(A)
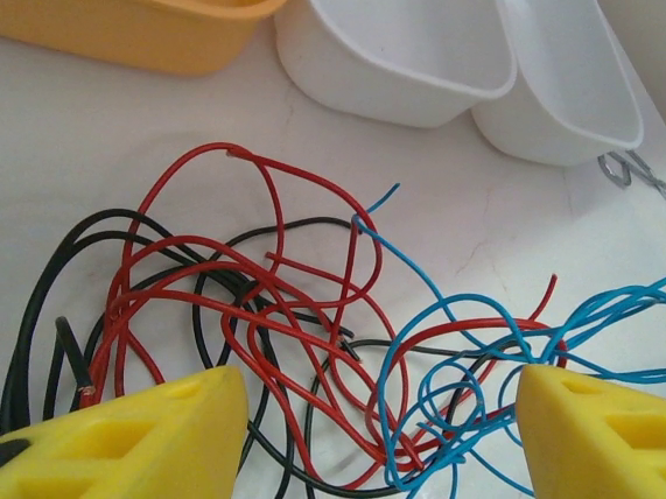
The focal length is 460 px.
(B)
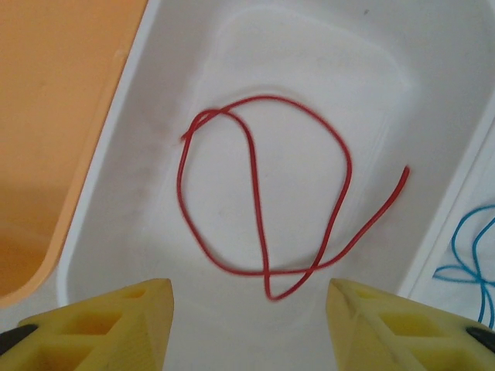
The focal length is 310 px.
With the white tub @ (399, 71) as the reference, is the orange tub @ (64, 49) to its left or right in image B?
Left.

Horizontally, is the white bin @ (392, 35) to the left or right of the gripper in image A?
Right.

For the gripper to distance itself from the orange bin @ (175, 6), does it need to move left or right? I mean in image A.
Right.

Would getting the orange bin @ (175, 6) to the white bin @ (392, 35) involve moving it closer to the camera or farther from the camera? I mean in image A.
Farther.

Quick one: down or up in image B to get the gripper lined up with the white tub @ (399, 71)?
Up.

